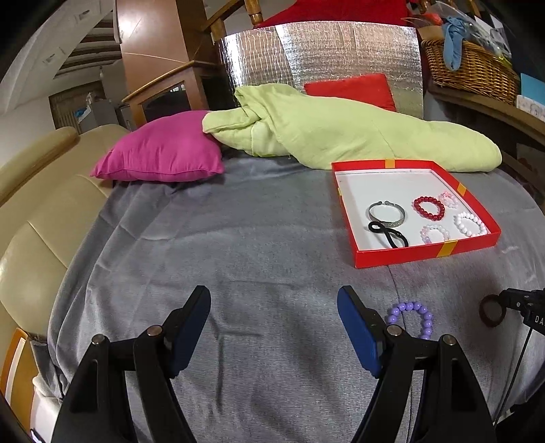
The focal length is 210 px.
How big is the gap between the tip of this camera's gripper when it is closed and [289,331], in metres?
0.10

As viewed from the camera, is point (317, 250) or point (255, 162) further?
point (255, 162)

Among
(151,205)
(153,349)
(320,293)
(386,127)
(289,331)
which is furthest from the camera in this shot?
(151,205)

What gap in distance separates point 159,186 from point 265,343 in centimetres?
50.9

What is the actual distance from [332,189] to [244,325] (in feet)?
1.00

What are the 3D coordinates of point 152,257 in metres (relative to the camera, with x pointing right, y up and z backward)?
(-0.226, -0.046, -0.350)

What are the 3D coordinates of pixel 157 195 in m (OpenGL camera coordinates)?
(-0.315, 0.105, -0.507)

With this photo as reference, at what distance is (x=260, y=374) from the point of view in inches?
6.71

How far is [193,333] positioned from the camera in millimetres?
84

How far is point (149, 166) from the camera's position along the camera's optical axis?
1.525ft

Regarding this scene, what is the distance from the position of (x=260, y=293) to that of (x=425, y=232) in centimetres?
25.2

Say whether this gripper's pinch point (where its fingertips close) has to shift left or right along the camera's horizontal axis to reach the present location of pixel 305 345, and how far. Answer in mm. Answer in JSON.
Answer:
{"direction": "right", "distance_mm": 33}

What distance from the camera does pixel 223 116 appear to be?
0.47 metres

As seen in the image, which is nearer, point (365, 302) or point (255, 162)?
point (365, 302)

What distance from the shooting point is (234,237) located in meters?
0.34

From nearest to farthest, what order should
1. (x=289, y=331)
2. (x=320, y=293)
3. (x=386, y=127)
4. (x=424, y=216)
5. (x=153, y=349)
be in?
1. (x=153, y=349)
2. (x=289, y=331)
3. (x=320, y=293)
4. (x=424, y=216)
5. (x=386, y=127)

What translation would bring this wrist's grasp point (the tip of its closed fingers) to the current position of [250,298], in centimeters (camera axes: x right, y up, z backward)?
(-2.5, -4.1, -10.9)

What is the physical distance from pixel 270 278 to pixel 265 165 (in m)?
0.36

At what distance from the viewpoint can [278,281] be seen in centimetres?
25.4

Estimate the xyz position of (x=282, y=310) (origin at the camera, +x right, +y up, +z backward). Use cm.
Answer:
(1.1, -8.4, -21.9)

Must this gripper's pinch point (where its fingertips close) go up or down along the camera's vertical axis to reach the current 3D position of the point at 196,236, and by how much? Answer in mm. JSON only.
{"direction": "up", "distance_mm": 30}

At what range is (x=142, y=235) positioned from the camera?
42.9 centimetres

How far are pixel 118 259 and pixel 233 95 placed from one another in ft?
3.06

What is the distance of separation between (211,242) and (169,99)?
0.84 m

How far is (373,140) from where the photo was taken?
41.0 centimetres

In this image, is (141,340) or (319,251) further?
(319,251)

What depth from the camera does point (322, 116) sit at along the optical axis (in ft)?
1.36
